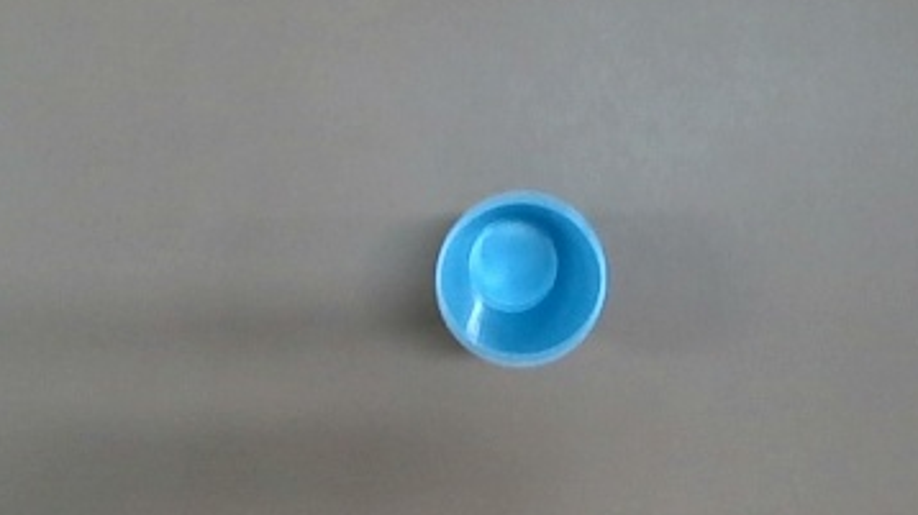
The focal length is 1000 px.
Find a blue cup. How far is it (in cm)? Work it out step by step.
Pixel: (521, 275)
Endpoints: (437, 279), (606, 279)
Size in pixels = 606 - 437 = 169 px
True size ≈ 9.4 cm
Depth = focal length × true size / size in pixels = 1000 × 9.4 / 169 = 55.6 cm
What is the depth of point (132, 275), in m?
0.587
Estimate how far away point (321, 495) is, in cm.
59.8
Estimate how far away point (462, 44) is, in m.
0.570
